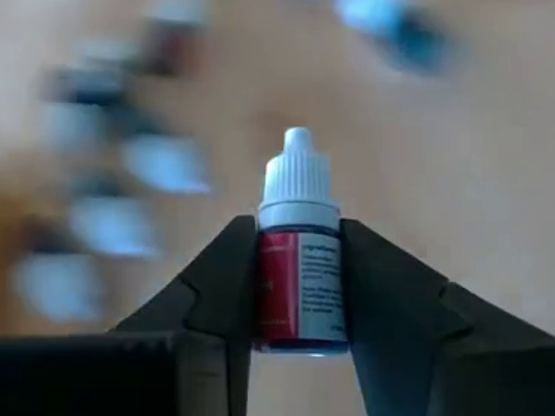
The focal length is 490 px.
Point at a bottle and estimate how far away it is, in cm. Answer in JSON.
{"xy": [300, 322], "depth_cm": 8.4}
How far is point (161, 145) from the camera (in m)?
0.201
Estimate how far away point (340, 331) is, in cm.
8.7
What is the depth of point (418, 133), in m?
0.178
